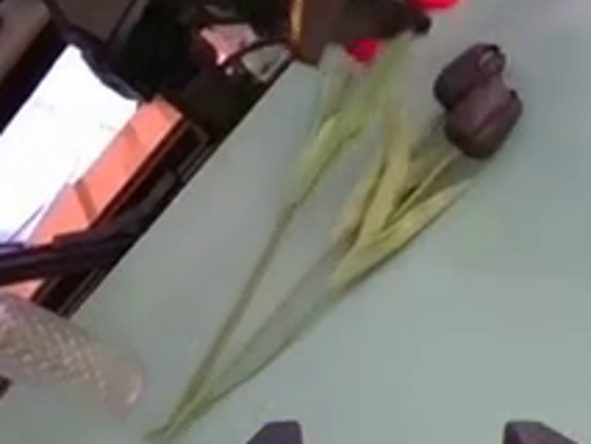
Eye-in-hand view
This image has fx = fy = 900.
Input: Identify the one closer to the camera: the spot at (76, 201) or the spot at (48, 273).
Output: The spot at (48, 273) is nearer the lens.
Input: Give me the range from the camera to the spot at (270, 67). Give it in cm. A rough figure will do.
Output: 70 cm from the camera.
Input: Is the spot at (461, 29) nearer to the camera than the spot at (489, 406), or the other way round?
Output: Closer: the spot at (489, 406)
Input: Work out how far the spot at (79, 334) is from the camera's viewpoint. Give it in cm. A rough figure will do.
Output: Approximately 62 cm.
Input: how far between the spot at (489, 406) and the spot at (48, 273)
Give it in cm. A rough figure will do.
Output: Close to 40 cm.
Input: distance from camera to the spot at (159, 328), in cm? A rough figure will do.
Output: Roughly 67 cm.
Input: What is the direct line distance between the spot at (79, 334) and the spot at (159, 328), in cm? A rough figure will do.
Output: Just about 6 cm.
